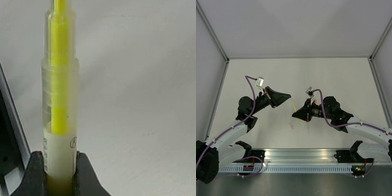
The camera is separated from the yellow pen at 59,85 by 4.0 inches.
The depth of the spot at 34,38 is 20.0 inches.
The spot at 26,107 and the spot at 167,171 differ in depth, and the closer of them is the spot at 167,171.
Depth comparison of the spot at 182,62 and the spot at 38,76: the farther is the spot at 38,76.
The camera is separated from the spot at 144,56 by 15.7 inches.
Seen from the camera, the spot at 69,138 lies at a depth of 4.3 inches.
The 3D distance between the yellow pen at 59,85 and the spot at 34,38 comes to 16.5 inches.
